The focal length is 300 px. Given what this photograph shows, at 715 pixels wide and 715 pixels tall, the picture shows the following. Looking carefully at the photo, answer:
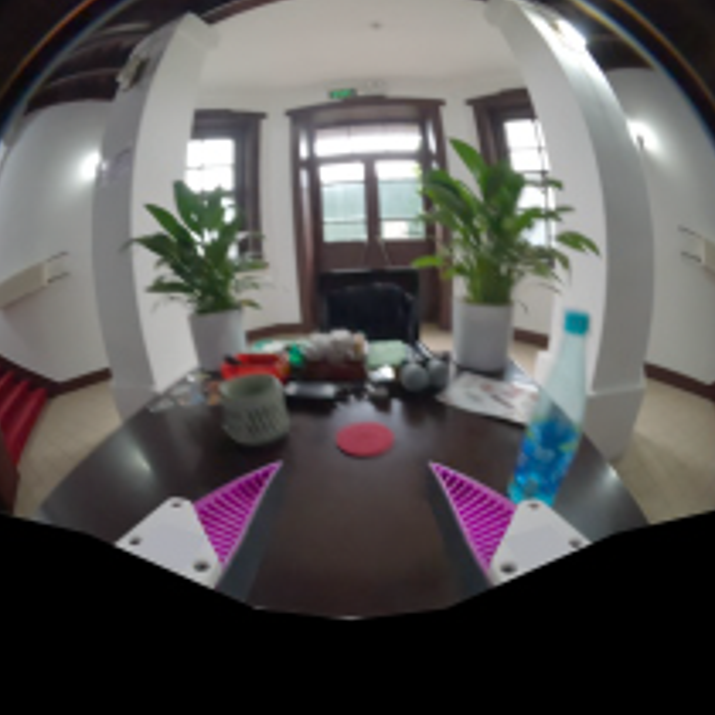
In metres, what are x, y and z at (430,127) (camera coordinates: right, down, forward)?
(0.887, -2.715, 2.651)

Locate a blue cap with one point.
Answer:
(577, 321)

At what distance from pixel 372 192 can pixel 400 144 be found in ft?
2.479

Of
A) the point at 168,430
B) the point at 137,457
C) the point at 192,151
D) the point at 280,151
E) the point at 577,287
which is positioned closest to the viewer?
the point at 137,457

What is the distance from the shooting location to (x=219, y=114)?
2185 mm

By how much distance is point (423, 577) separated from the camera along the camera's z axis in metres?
0.223

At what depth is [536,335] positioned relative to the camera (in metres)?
2.885

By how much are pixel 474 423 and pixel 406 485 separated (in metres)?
0.178

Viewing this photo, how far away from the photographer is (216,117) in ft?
7.157

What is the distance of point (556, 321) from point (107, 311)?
2283mm

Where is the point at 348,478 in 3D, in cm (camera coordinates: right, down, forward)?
(-1.1, 16.0, 37.1)

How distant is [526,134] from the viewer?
2168 millimetres

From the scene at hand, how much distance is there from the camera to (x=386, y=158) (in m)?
3.020

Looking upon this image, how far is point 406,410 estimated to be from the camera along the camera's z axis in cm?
52.1

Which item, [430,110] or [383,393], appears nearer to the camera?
[383,393]

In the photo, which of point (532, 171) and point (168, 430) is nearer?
point (168, 430)

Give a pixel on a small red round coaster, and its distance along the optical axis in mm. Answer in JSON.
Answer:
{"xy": [366, 440], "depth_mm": 440}

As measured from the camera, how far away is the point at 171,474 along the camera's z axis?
1.191 feet

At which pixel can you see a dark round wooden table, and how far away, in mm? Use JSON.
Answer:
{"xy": [345, 498], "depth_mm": 338}

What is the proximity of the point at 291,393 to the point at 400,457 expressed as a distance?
0.261 meters
